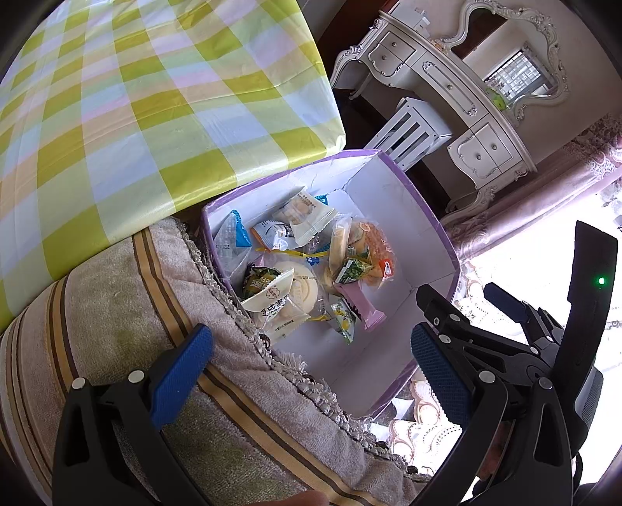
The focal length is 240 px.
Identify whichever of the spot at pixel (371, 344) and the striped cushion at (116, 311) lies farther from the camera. the spot at pixel (371, 344)
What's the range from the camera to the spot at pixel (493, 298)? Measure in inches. about 7.1 inches
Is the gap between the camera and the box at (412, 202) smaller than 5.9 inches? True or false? false
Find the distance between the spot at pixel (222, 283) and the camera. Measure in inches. about 6.5 inches
